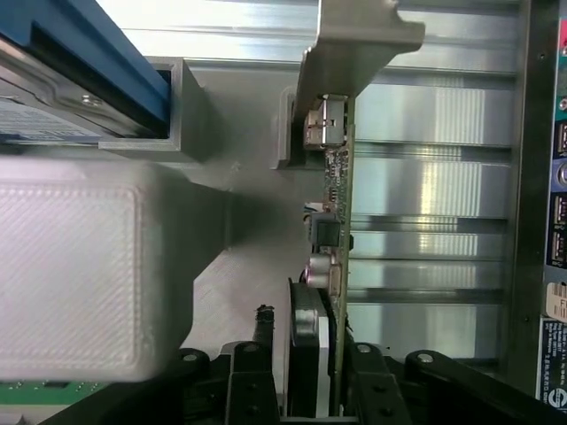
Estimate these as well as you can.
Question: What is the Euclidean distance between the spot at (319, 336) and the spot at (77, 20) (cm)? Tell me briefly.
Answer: approx 10.5 cm

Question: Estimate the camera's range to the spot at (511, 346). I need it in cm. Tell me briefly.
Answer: About 18.0 cm.

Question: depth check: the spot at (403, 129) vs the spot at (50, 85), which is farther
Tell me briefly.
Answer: Farther: the spot at (403, 129)

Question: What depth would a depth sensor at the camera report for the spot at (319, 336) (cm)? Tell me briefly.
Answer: Around 11.0 cm.

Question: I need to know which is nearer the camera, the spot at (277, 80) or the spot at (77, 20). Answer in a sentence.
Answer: The spot at (77, 20) is closer to the camera.

